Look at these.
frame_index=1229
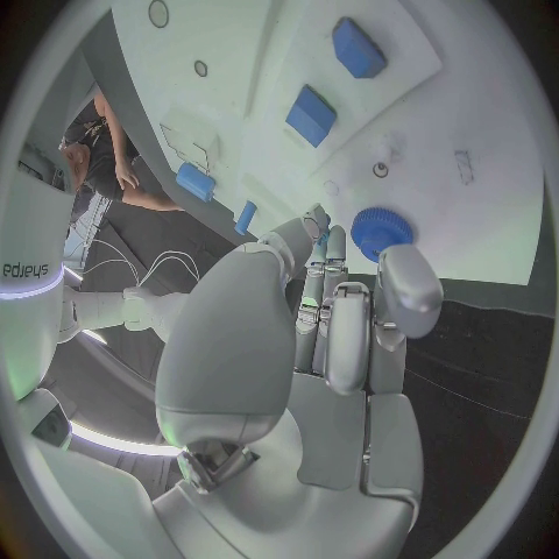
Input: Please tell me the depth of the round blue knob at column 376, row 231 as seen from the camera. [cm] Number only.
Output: 11.8
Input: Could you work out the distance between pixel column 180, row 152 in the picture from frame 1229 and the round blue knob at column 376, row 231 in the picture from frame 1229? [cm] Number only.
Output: 25.1
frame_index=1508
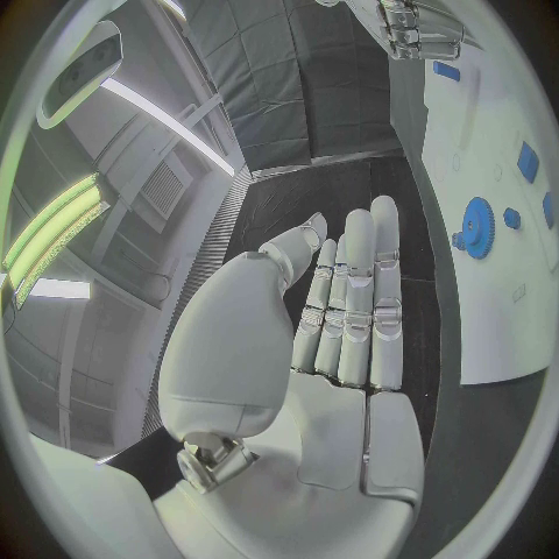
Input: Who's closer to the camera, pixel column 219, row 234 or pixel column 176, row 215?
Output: pixel column 219, row 234
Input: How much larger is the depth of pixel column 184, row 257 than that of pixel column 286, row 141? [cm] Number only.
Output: 34.8
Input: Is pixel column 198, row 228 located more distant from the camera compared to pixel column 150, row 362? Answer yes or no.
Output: Yes.
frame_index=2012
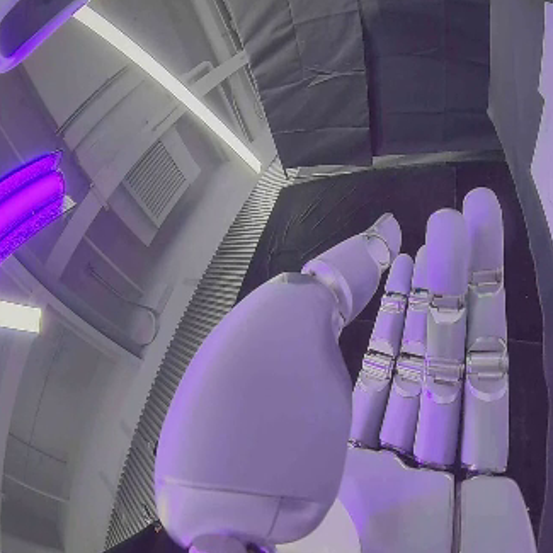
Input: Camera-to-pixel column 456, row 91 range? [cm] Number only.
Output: 73.9
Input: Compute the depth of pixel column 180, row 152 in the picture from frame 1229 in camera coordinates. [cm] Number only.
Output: 16.5
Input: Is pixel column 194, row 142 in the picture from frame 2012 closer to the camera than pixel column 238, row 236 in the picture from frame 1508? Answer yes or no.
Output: No.
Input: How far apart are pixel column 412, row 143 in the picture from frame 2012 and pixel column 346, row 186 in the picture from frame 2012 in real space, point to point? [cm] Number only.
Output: 41.6
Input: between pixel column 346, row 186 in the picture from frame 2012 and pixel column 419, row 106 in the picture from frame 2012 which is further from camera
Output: pixel column 346, row 186 in the picture from frame 2012
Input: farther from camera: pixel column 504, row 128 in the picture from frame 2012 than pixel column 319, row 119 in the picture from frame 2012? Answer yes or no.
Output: No.
